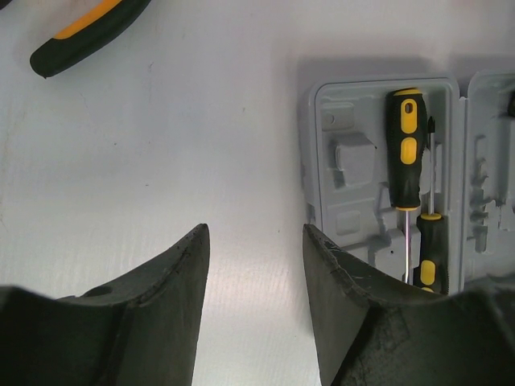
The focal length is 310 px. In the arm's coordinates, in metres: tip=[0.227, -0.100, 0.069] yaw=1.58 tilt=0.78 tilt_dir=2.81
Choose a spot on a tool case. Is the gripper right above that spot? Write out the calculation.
Tool case: pixel (342, 121)
Where the gripper would land: (227, 209)
Gap right in the picture: about 0.080 m
Gap up in the picture: about 0.057 m
Picture right, in the arm's axes = (cos(yaw), sin(yaw)) = (cos(1.58), sin(1.58)) = (-0.009, 1.000)
Picture up, in the arm's axes = (-sin(yaw), cos(yaw)) = (-1.000, -0.009)
Move = gap right * picture right + gap up * picture up = 0.080 * (-0.009, 1.000) + 0.057 * (-1.000, -0.009) = (-0.058, 0.079) m
Goal = tip + move = (0.227, -0.100) + (-0.058, 0.079) = (0.169, -0.021) m
Distance to move = sqrt((-0.058)^2 + 0.079^2) = 0.098 m
Lined up (within 0.02 m)? 0.098 >= 0.02, so no
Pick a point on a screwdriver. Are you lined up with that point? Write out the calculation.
Screwdriver: pixel (406, 114)
Where the gripper would land: (227, 209)
Gap right in the picture: about 0.119 m
Gap up in the picture: about 0.061 m
Picture right, in the arm's axes = (cos(yaw), sin(yaw)) = (cos(1.58), sin(1.58)) = (-0.009, 1.000)
Picture up, in the arm's axes = (-sin(yaw), cos(yaw)) = (-1.000, -0.009)
Move = gap right * picture right + gap up * picture up = 0.119 * (-0.009, 1.000) + 0.061 * (-1.000, -0.009) = (-0.062, 0.118) m
Goal = tip + move = (0.227, -0.100) + (-0.062, 0.118) = (0.165, 0.018) m
Distance to move = sqrt((-0.062)^2 + 0.118^2) = 0.133 m
Lined up (within 0.02 m)? 0.133 >= 0.02, so no
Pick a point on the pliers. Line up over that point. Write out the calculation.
Pliers: pixel (100, 26)
Where the gripper would land: (227, 209)
Gap right in the picture: about -0.066 m
Gap up in the picture: about 0.100 m
Picture right, in the arm's axes = (cos(yaw), sin(yaw)) = (cos(1.58), sin(1.58)) = (-0.009, 1.000)
Picture up, in the arm's axes = (-sin(yaw), cos(yaw)) = (-1.000, -0.009)
Move = gap right * picture right + gap up * picture up = -0.066 * (-0.009, 1.000) + 0.100 * (-1.000, -0.009) = (-0.099, -0.067) m
Goal = tip + move = (0.227, -0.100) + (-0.099, -0.067) = (0.128, -0.167) m
Distance to move = sqrt((-0.099)^2 + (-0.067)^2) = 0.120 m
Lined up before the move (within 0.02 m)? 0.120 >= 0.02, so no
